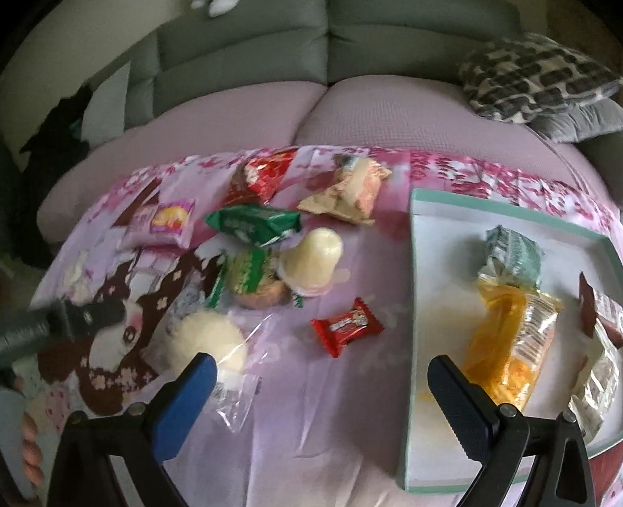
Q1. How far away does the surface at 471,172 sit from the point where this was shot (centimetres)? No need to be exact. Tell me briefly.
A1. In camera coordinates, the surface at 471,172 has a depth of 28 centimetres.

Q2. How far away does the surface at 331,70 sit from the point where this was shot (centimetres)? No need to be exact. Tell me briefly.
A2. In camera coordinates, the surface at 331,70 has a depth of 73 centimetres.

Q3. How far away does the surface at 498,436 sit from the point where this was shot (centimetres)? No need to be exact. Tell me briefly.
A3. In camera coordinates, the surface at 498,436 has a depth of 5 centimetres.

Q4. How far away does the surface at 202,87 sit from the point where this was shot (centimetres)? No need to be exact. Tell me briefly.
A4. In camera coordinates, the surface at 202,87 has a depth of 79 centimetres.

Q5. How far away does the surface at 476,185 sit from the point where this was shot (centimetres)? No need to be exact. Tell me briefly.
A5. In camera coordinates, the surface at 476,185 has a depth of 25 centimetres.

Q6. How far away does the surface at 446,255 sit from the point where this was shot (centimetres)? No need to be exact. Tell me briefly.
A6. In camera coordinates, the surface at 446,255 has a depth of 20 centimetres.

